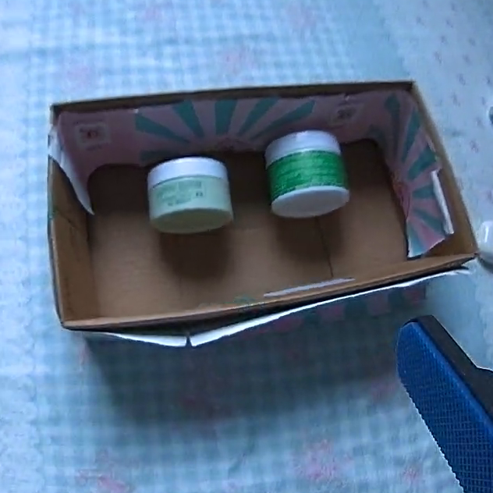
Which edge of the image, left or right, should be trimmed inward to remove the green-labelled white jar near (306, 175) while keeping the pale green jar near (191, 196)?
right

If the pale green jar near (191, 196) shifted slightly left in the frame, would the horizontal distance between the pale green jar near (191, 196) and the green-labelled white jar near (306, 175) shrink?
no

Which way should the open cardboard box near (72, 265) slide to get closer to the centre of the photo, right or left?
right

